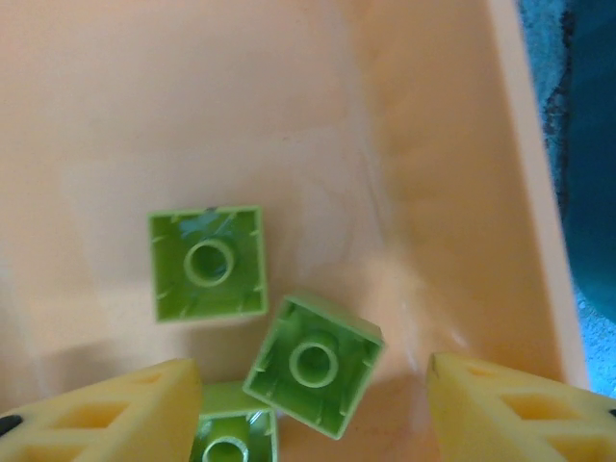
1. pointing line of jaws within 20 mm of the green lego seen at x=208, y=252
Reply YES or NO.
NO
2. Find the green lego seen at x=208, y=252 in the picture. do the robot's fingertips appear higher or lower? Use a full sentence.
The robot's fingertips are lower in the picture.
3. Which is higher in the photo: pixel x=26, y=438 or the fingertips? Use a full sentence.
The fingertips are higher in the photo.
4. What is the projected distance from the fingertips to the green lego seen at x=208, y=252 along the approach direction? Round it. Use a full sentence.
Depth-wise, along the approach, the green lego seen at x=208, y=252 lies in front of the fingers by 3 cm.
